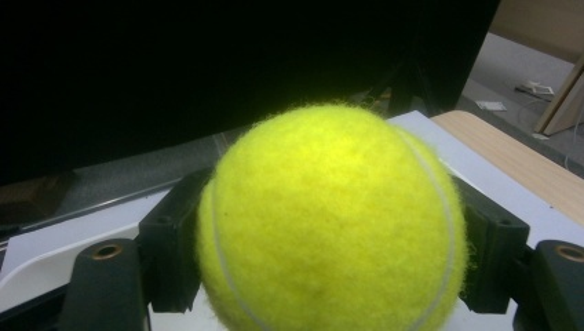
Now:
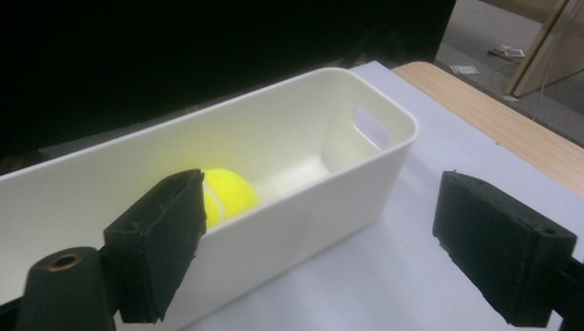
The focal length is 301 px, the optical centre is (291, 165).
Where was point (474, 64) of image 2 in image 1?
[501, 100]
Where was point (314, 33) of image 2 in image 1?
[342, 68]
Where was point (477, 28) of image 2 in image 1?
[502, 64]
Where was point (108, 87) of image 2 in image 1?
[143, 114]
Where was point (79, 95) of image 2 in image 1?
[116, 121]
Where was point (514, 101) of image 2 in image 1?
[544, 139]
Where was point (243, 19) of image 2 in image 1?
[275, 55]
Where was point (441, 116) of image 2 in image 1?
[488, 173]
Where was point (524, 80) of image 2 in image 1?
[555, 119]
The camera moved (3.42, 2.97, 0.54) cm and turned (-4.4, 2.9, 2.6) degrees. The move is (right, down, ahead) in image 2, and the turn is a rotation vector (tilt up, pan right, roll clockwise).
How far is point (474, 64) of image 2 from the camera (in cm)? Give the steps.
Same point in image 1: (501, 100)
Lens distortion: small
Corrected for the turn = (501, 100) rotated by (4.4, -2.9, -2.6) degrees = (480, 69)
Shift in x = 480 - 474 = 6 px, too small to triangulate
Depth ≈ 173.3 cm
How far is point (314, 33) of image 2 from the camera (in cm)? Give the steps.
Same point in image 1: (342, 68)
Lens distortion: small
Corrected for the turn = (342, 68) rotated by (4.4, -2.9, -2.6) degrees = (323, 41)
Shift in x = 323 - 314 = 9 px, too small to triangulate
Depth ≈ 119.3 cm
